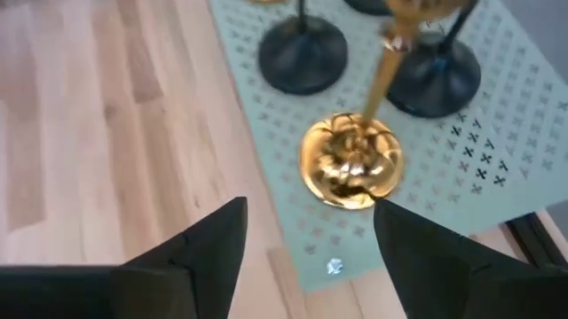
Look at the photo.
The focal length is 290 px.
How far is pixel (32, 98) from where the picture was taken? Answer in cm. 39.9
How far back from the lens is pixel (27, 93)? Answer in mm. 403
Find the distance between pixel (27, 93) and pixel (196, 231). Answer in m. 0.484
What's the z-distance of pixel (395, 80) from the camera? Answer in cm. 19.5
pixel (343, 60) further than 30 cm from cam No
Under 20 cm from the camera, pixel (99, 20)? No
